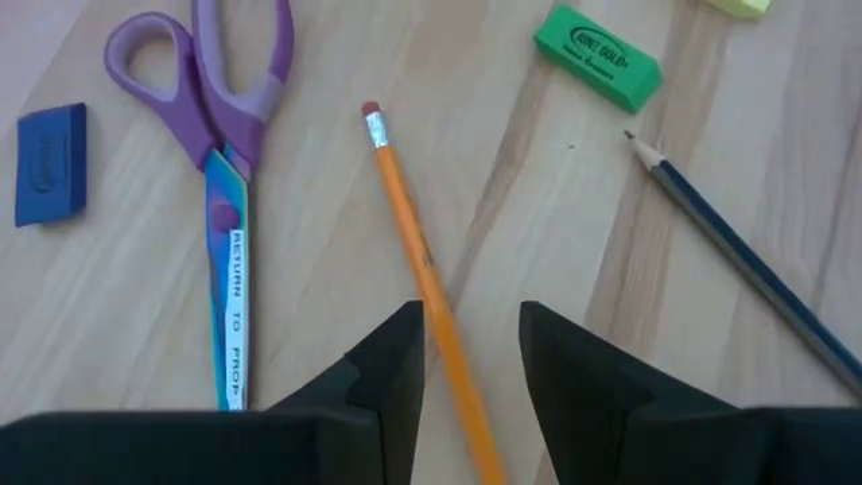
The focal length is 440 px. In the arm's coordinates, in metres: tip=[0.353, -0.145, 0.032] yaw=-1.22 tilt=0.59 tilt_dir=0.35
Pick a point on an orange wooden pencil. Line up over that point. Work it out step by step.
Orange wooden pencil: at (424, 275)
Where the gripper would land: (464, 330)
Error right in the image ≈ -0.012 m
Error up in the image ≈ 0.018 m
Image right, in the arm's axes = (cos(yaw), sin(yaw)) = (cos(-1.22), sin(-1.22)) = (0.344, -0.939)
Image up, in the arm's axes = (-sin(yaw), cos(yaw)) = (0.939, 0.344)
Move = error right · image right + error up · image up = -0.012 · (0.344, -0.939) + 0.018 · (0.939, 0.344) = (0.013, 0.017) m
Goal = tip + move = (0.353, -0.145) + (0.013, 0.017) = (0.366, -0.128) m
Length of the move = √(0.013² + 0.017²) = 0.021 m
Lined up before the move (within 0.02 m)? 0.021 ≥ 0.02, so no
